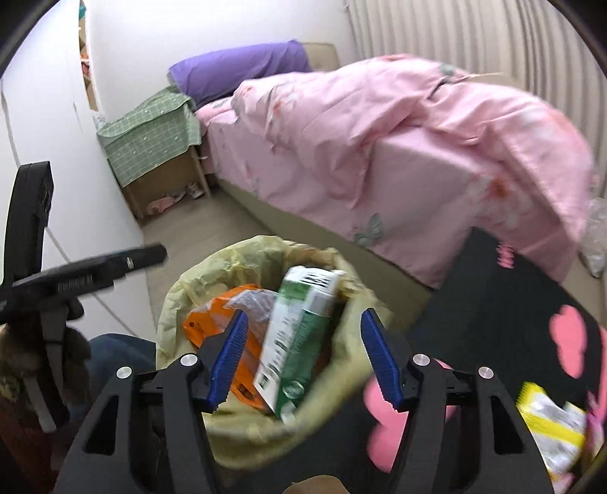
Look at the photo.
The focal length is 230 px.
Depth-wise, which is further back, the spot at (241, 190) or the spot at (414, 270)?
spot at (241, 190)

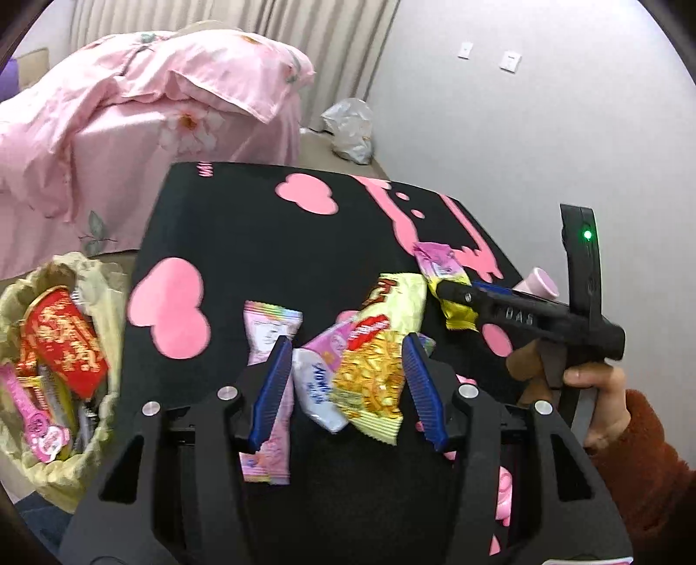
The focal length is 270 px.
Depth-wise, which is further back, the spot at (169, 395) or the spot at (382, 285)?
spot at (382, 285)

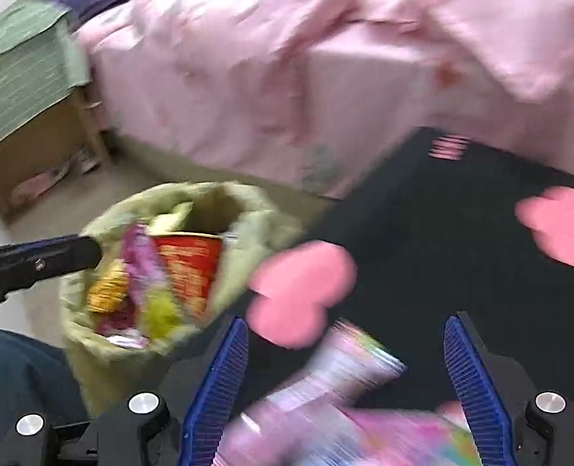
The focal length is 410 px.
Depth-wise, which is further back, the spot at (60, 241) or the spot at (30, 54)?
spot at (30, 54)

